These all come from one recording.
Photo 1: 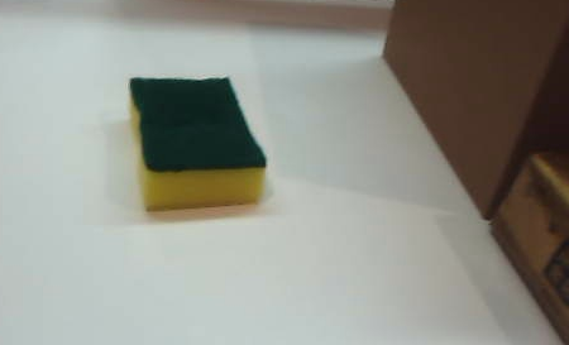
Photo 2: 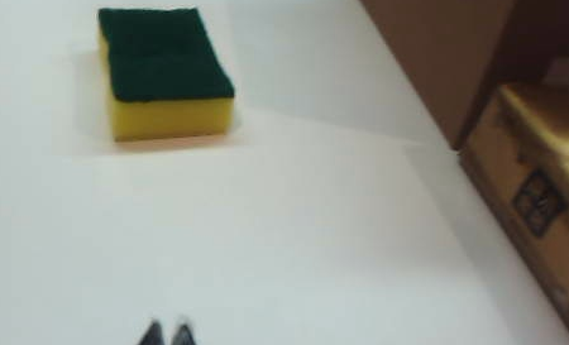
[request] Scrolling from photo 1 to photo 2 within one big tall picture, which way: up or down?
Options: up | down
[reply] down
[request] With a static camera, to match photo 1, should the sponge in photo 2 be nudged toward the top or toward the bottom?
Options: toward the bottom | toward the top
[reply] toward the bottom
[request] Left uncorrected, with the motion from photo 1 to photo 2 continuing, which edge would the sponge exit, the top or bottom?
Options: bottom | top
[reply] top
